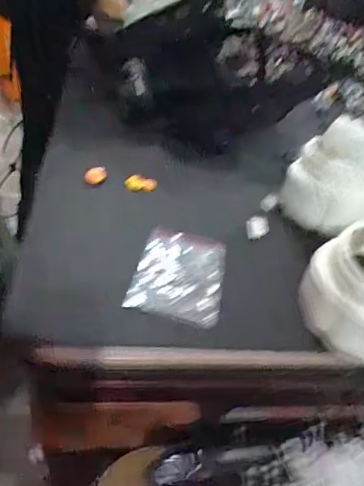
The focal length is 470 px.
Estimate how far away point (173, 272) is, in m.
0.424
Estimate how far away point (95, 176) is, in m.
0.544
